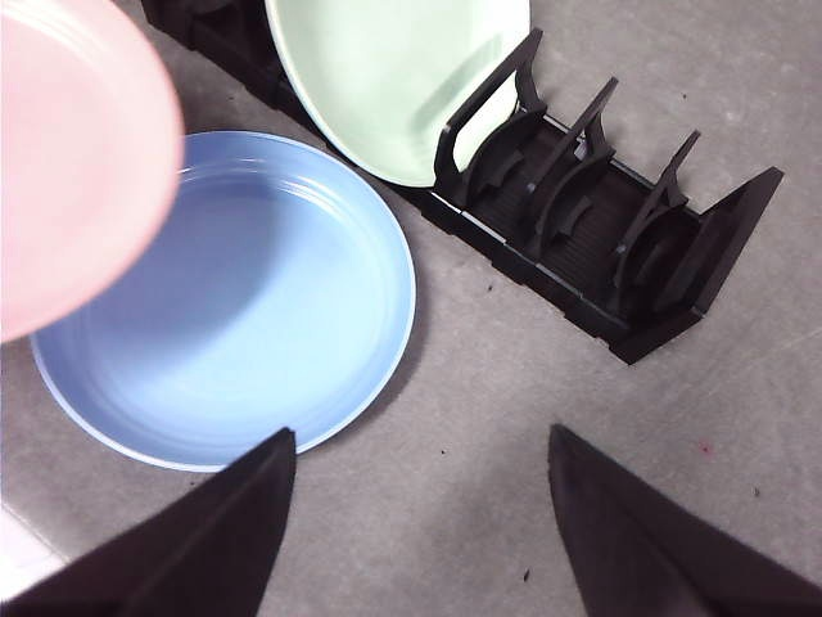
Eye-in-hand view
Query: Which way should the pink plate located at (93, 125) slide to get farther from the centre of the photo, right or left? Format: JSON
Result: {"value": "left"}
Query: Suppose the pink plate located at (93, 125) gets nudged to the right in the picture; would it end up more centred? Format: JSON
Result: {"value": "yes"}
